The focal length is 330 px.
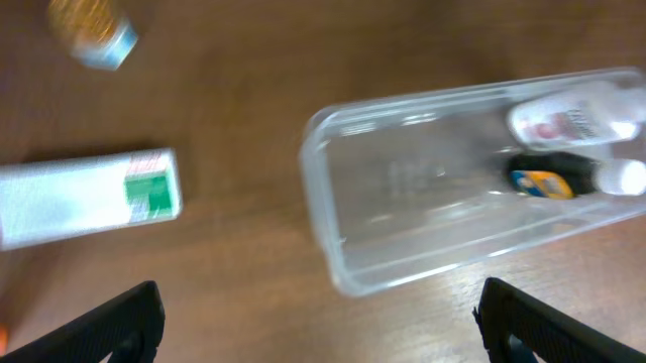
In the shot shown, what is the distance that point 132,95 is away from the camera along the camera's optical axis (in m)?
0.28

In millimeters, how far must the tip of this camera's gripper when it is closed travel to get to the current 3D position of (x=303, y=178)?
227

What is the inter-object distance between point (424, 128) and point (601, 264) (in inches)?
11.79

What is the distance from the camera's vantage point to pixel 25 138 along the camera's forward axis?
263 mm

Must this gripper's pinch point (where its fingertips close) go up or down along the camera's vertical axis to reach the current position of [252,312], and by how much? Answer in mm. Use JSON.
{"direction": "down", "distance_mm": 88}

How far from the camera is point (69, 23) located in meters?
0.23

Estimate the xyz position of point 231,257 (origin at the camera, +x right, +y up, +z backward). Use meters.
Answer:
(-0.085, -0.069, -0.302)

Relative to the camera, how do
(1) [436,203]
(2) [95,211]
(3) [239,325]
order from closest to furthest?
1. (2) [95,211]
2. (3) [239,325]
3. (1) [436,203]

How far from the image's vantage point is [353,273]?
33.1 cm

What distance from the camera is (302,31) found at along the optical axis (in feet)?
1.04

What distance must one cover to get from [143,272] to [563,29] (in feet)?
1.74

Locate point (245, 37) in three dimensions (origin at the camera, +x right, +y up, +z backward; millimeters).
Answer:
(-73, 135, -304)

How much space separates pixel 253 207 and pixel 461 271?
0.24 meters

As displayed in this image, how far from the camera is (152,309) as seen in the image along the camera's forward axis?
9.1 centimetres

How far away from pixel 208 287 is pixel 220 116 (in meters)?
0.16

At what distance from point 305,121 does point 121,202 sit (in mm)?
171

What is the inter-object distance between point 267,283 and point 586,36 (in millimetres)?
477

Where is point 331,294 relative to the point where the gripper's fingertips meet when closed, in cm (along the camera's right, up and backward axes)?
(0.8, -7.8, -23.1)

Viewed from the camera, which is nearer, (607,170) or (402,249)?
(607,170)

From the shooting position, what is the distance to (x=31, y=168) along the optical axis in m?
0.24

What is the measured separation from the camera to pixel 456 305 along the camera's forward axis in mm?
361

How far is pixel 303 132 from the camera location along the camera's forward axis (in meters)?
0.32

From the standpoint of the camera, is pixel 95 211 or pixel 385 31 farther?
pixel 385 31

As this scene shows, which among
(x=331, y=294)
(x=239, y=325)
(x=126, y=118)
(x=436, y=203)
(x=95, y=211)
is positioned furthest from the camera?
(x=436, y=203)

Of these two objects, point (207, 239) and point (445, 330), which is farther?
point (445, 330)

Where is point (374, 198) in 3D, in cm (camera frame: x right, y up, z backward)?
(5.2, -1.6, -33.6)

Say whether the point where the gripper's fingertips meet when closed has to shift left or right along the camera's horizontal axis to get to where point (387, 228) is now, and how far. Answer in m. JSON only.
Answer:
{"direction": "right", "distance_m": 0.066}
